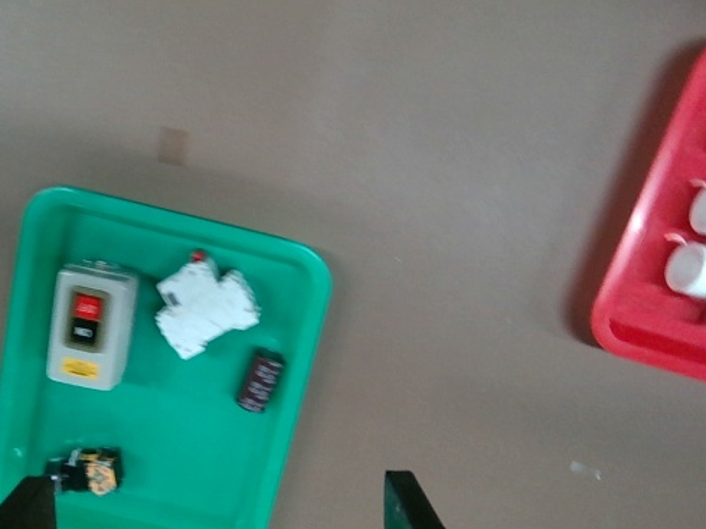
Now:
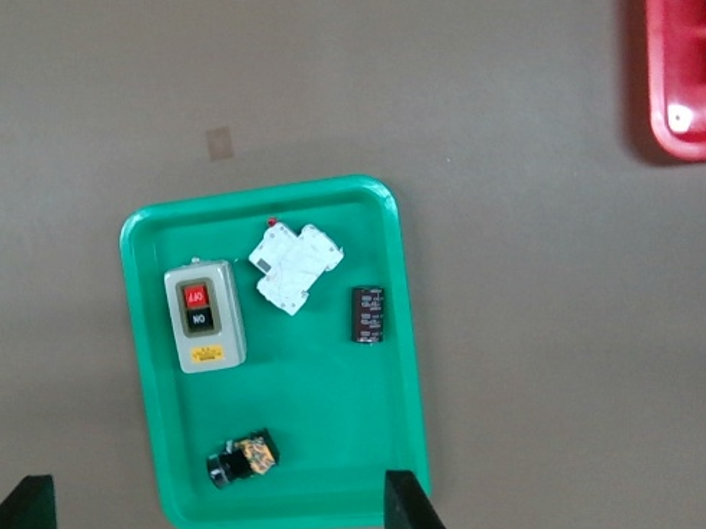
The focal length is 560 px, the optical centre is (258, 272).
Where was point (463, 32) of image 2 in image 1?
[464, 137]
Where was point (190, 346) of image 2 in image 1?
[64, 356]
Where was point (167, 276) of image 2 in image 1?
[64, 272]
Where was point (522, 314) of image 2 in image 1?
[405, 429]
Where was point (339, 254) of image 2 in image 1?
[253, 317]
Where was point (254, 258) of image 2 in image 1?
[164, 288]
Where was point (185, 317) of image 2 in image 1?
[68, 324]
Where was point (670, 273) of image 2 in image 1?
[549, 439]
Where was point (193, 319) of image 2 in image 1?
[77, 330]
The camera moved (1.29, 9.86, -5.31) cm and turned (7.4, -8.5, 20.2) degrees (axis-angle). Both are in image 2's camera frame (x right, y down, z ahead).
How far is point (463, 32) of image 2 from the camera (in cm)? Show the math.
Match in image 1: (464, 137)
Lens distortion: small
With the camera's turn undone = (464, 137) rotated by (-7.4, 8.5, -20.2) degrees = (504, 126)
Parallax in y = 126 − 32 = 94 px
Pixels from centre = 126 − 272 = -146 px
Depth = (focal length × move down − pixels from centre × move ahead) ÷ parallax = (560 × 9.86 − (-146) × (-5.31)) ÷ 94 = (5521.6 − 775.26) ÷ 94 = 4746.34 ÷ 94 = 50.5 cm
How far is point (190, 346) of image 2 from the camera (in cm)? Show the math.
Match in image 1: (64, 356)
Lens distortion: small
With the camera's turn undone = (64, 356) rotated by (-7.4, 8.5, -20.2) degrees = (199, 474)
Parallax in y = 474 − 346 = 128 px
Pixels from centre = 474 − 272 = 202 px
Depth = (focal length × move down − pixels from centre × move ahead) ÷ parallax = (560 × 9.86 − 202 × (-5.31)) ÷ 128 = (5521.6 − (-1072.62)) ÷ 128 = 6594.22 ÷ 128 = 51.5 cm
